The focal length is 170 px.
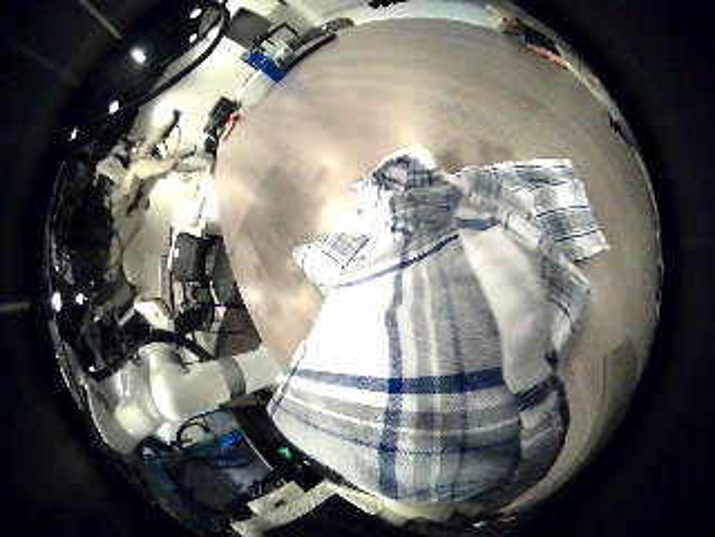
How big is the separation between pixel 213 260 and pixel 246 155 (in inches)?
50.53

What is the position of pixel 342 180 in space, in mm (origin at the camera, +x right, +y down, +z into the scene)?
(-13, -125, 235)

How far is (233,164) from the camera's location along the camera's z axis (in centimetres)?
50.1

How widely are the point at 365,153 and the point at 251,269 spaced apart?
0.316m

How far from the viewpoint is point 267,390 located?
15.72 inches

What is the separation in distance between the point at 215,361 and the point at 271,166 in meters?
0.461

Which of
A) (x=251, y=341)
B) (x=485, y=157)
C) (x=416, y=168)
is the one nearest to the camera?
(x=416, y=168)

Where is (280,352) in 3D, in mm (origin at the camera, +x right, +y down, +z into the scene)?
(-129, 161, 272)

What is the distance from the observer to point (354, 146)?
23.1 centimetres

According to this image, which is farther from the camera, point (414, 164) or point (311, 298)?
point (311, 298)

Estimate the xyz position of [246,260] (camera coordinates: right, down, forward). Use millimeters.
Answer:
(-239, -8, 348)

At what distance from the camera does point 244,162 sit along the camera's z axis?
44.0 centimetres

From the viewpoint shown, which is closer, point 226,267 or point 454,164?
point 454,164

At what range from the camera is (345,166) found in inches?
9.27

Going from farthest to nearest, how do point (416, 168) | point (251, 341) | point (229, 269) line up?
point (251, 341) > point (229, 269) > point (416, 168)

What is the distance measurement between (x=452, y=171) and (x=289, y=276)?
10.92 inches

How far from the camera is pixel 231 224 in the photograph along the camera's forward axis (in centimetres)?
41.8

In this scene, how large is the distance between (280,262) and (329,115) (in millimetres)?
311

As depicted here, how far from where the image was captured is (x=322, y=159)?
0.855ft

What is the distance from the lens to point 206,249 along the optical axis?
1196 mm

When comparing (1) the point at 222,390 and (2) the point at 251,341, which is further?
(2) the point at 251,341

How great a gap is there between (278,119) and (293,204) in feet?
1.174

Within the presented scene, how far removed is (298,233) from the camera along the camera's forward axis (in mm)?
269
